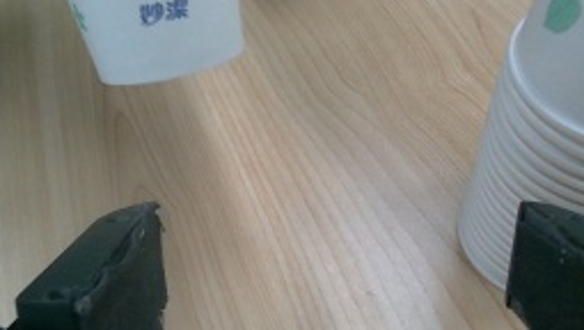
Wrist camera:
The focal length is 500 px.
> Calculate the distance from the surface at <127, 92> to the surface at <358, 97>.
0.139 m.
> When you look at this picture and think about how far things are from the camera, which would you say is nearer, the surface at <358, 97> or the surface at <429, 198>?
The surface at <429, 198>.
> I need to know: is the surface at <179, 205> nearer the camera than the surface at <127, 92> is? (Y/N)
Y.
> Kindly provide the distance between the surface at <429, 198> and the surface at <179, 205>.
0.122 m.
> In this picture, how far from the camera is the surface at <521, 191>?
0.160 m.
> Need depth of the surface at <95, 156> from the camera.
0.276 m.
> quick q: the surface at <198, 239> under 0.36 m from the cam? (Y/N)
Y.
